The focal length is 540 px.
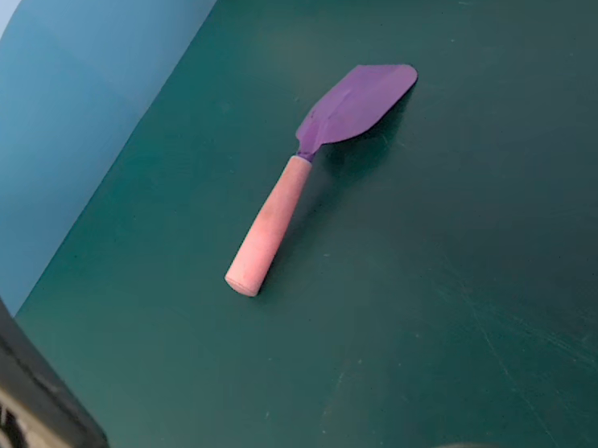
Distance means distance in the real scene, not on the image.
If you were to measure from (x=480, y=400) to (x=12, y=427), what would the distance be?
24.5cm

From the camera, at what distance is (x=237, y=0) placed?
69.6cm

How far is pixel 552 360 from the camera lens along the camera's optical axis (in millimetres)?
287

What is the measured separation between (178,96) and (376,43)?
0.27 metres

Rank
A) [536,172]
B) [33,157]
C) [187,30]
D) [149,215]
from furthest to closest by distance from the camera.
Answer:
[187,30] → [33,157] → [149,215] → [536,172]

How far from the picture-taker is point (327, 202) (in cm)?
41.6

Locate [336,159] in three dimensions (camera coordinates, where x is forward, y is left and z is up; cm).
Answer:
(43.6, -2.2, 4.7)

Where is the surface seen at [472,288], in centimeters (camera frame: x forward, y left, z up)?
(32.4, -8.4, -3.1)

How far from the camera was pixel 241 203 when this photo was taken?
0.47m

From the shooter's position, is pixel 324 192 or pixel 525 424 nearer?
pixel 525 424

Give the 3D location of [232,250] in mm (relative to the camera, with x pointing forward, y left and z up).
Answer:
(446, 58, -19)

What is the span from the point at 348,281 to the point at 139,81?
46.9cm

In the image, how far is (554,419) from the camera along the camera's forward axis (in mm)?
274

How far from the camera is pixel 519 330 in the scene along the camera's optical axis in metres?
0.30

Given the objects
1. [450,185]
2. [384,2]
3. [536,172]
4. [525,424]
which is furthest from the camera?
[384,2]

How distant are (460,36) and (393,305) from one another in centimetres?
19.9

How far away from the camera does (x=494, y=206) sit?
1.129 feet

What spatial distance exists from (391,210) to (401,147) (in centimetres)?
4.8

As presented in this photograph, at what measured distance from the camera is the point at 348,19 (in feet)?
1.72

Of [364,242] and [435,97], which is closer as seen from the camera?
[364,242]

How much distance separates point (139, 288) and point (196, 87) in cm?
25.8

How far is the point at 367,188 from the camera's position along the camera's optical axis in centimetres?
40.2

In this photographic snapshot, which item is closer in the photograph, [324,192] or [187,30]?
[324,192]
